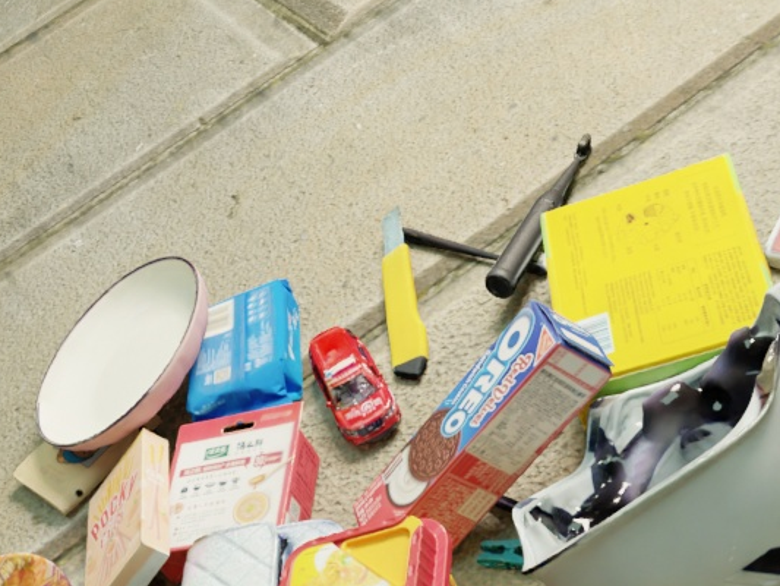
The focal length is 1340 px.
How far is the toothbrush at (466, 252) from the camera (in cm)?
116.0
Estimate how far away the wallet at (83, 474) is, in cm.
115.6
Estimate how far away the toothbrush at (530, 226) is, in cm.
113.2
